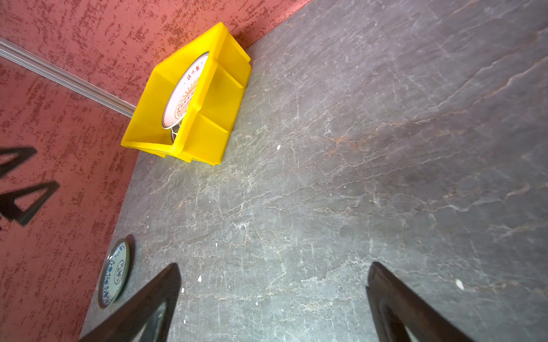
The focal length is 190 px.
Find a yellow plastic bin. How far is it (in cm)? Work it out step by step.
Pixel: (200, 141)
Edges: (170, 155), (213, 26)
Size in pixels = √((213 − 170)² + (155 − 26)²) = 136 px
Physical size ≈ 24.4 cm
Depth = focal length × physical size ÷ size in pixels = 190 × 24.4 ÷ 136 = 34.1 cm
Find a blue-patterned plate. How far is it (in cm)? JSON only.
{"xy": [117, 264], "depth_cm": 51.3}
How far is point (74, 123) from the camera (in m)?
0.642
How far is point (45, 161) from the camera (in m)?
0.577
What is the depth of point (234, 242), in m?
0.297
